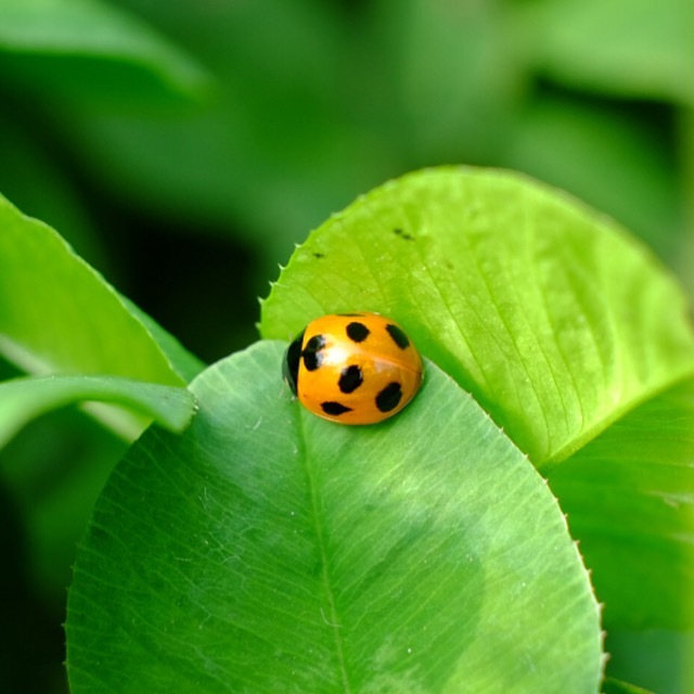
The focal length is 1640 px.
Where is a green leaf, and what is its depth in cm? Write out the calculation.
Pixel: (326, 554)
Edge pixels: (84, 545), (582, 567)
Size in the image = √((582 − 84)² + (567 − 545)²) = 498 px
Actual size ≈ 2.4 cm
Distance = focal length × actual size ÷ size in the image = 1640 × 2.4 ÷ 498 = 7.9 cm
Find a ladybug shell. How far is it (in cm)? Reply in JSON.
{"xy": [354, 368], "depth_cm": 8.5}
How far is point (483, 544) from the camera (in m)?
0.077
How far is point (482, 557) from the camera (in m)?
0.077
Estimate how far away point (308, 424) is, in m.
0.082
